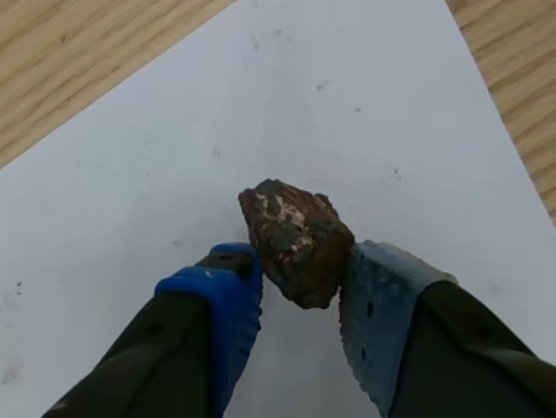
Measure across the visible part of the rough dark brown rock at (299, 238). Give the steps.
Physical size ≈ 2.1 cm
Edges: (262, 264), (335, 214)
Size in pixels = √((335 - 262)² + (264 - 214)²) = 88 px
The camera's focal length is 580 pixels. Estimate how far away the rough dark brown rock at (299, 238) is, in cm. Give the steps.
Depth = focal length × physical size / size in pixels = 580 × 2.1 / 88 = 13.8 cm
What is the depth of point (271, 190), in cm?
14.0
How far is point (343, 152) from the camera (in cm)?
13.1
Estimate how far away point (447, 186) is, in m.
0.135
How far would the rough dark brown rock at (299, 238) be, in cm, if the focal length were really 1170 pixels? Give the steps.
Depth = focal length × physical size / size in pixels = 1170 × 2.1 / 88 = 27.9 cm
